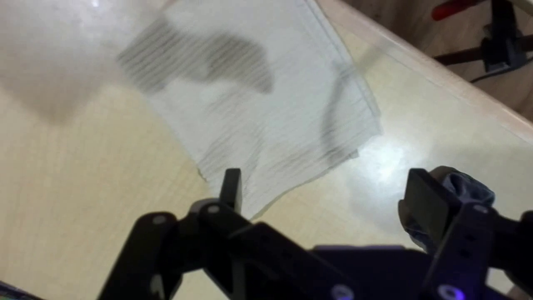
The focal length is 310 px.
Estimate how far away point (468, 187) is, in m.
0.330
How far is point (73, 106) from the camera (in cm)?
31.8
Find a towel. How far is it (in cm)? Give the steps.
Position in the image: (239, 66)
Opposite edges: (180, 141), (333, 29)
Size in pixels = √((333 − 180)² + (141 − 29)²) = 190 px
Real size ≈ 19.2 cm
Depth = focal length × real size / size in pixels = 310 × 19.2 / 190 = 31.3 cm
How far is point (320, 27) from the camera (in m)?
0.297
